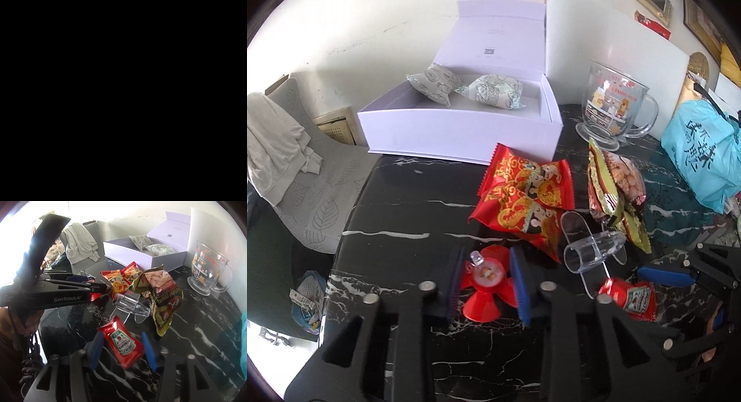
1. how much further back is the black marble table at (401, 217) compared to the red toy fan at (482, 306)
2.0 inches
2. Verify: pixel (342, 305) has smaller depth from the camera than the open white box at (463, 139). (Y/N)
Y
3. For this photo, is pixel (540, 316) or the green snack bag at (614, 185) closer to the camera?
pixel (540, 316)
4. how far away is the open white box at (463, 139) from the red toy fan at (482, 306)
5.7 inches
